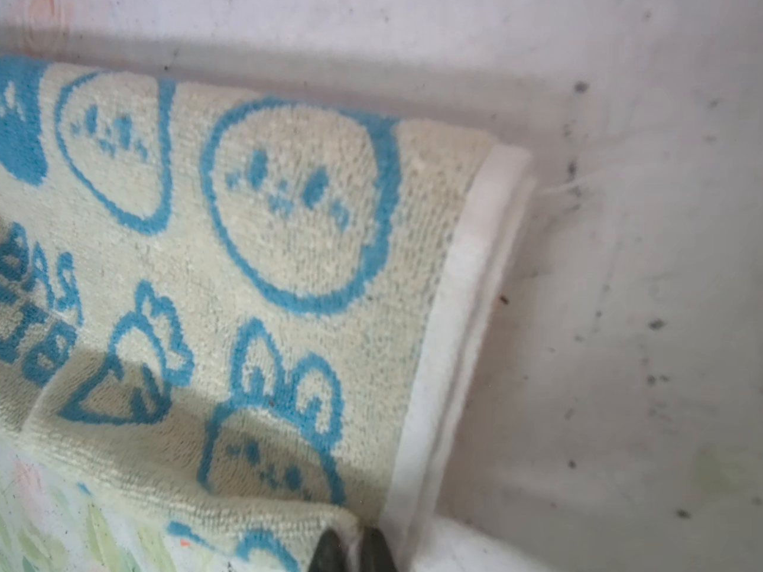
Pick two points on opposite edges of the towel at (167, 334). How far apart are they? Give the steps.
Physical span: about 11.3 cm
Opposite edges: (137, 516), (210, 85)
Span in the image = sqrt((210 - 137)^2 + (516 - 85)^2) = 437 px
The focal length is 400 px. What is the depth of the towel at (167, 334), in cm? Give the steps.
Depth = focal length * physical span / span in the image = 400 * 11.3 / 437 = 10.3 cm
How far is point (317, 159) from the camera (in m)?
0.077
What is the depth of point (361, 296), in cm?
8.2
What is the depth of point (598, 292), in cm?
7.8
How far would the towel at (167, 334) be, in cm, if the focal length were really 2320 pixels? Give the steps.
Depth = focal length * physical span / span in the image = 2320 * 11.3 / 437 = 60.0 cm
